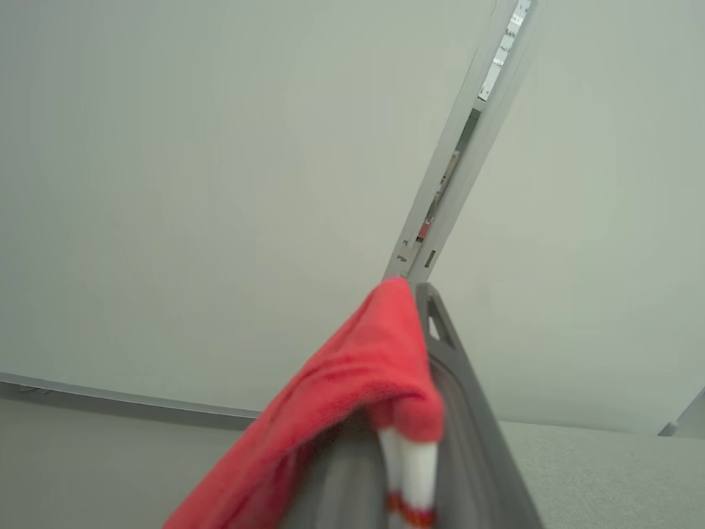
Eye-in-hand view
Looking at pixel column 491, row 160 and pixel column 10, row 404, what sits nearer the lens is pixel column 491, row 160.
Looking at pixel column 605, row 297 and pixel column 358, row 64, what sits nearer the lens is pixel column 358, row 64.
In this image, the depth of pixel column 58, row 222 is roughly 56.7 cm.
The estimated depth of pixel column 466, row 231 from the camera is 63.9 cm.
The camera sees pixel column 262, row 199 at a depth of 58.3 cm.
